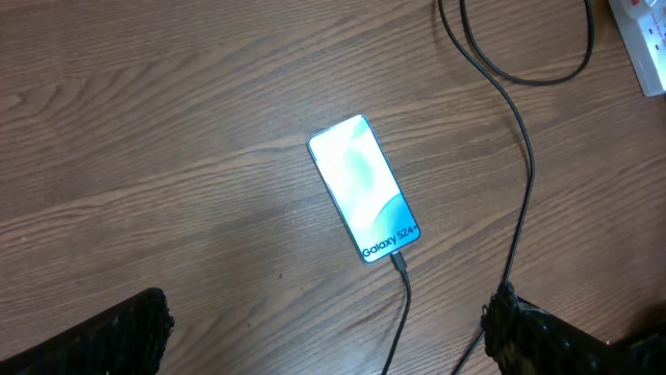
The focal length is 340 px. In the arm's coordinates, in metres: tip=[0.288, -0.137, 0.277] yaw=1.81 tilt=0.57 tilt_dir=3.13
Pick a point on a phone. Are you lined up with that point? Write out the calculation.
Phone: at (346, 150)
Going straight down, the gripper lands at: (292, 240)
Gap right in the image: about 0.058 m
Gap up in the image: about 0.102 m
Image right, in the arm's axes = (cos(yaw), sin(yaw)) = (cos(1.81), sin(1.81)) = (-0.237, 0.972)
Image up, in the arm's axes = (-sin(yaw), cos(yaw)) = (-0.972, -0.237)
Move = gap right * image right + gap up * image up = 0.058 * (-0.237, 0.972) + 0.102 * (-0.972, -0.237) = (-0.113, 0.032) m
Goal = tip + move = (0.288, -0.137) + (-0.113, 0.032) = (0.175, -0.105) m
Distance to move = sqrt((-0.113)^2 + 0.032^2) = 0.117 m
Lined up (within 0.02 m)? 0.117 >= 0.02, so no
